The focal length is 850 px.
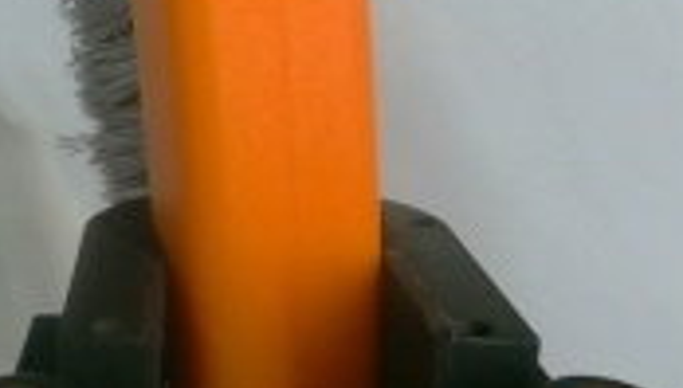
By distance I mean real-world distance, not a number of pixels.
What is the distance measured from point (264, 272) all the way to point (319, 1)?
0.027m

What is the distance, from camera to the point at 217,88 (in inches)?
3.28

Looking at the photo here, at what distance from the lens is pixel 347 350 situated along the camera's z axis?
9.0cm

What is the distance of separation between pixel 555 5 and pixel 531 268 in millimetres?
90

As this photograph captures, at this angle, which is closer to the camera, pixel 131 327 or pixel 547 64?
pixel 131 327

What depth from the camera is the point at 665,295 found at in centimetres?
28.3

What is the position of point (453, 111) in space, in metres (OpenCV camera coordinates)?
(0.032, -0.025, 0.268)

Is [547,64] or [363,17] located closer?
[363,17]

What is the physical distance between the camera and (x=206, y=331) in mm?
87

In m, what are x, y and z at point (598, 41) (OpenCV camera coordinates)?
(0.082, -0.050, 0.301)

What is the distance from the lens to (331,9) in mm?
86

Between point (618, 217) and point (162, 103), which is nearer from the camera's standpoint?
point (162, 103)

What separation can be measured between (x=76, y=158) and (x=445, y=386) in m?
0.160

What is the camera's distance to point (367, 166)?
9.0cm

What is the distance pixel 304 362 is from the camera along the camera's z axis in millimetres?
89

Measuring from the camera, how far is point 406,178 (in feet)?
0.834

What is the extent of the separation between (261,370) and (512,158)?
7.71 inches

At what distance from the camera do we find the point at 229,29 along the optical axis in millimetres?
83

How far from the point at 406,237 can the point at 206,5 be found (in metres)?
0.034

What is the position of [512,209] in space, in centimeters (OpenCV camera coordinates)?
(4.9, 0.5, 26.7)

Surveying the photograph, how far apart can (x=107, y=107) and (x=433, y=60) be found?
0.497 ft

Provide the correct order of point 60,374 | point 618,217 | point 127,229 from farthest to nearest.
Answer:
1. point 618,217
2. point 127,229
3. point 60,374

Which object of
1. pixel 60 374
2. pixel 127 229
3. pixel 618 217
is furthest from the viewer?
pixel 618 217
